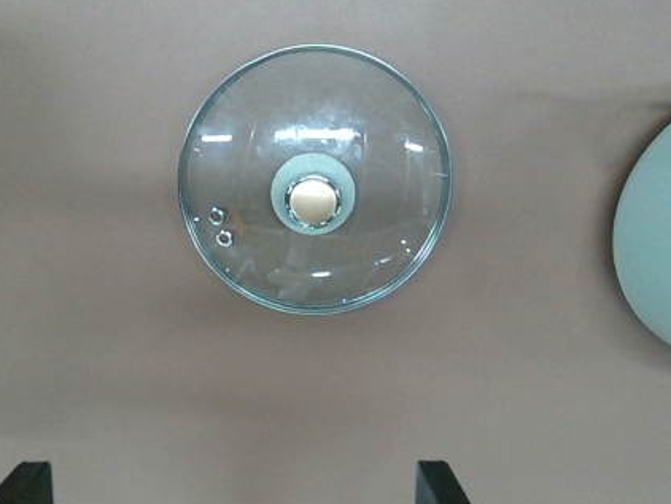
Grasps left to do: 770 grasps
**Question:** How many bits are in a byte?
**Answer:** Eight bits

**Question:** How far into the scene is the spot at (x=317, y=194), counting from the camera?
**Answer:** 19.3 inches

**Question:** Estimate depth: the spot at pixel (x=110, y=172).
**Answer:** 20.9 inches

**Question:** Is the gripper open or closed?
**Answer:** The gripper is open.

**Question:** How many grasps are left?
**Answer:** There are 770 grasps left.

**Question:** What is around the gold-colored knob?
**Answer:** A pale green ring

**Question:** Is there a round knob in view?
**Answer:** Yes, there is a round knob in view.

